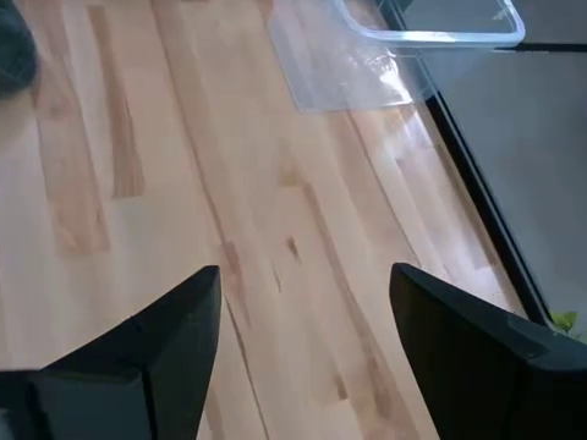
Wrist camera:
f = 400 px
Report the depth value at the spot at pixel [69, 254]. I need it in metres. Just the number. -> 0.335
Where along the depth axis is the spot at pixel [203, 229], counting from the camera (metres)? Just the number. -> 0.389
Find the depth of the spot at pixel [344, 374]. I need it in metres. Just the number. -> 0.390
Estimate how far from the lens the spot at pixel [202, 309] is. I need it in metres. Just the number. -> 0.084
How much distance separates the camera from the spot at pixel [242, 225] (metres)? Just the number. -> 0.405
I want to know how far the spot at pixel [182, 73] is from the camera. I need it in metres. Just the number. -> 0.444
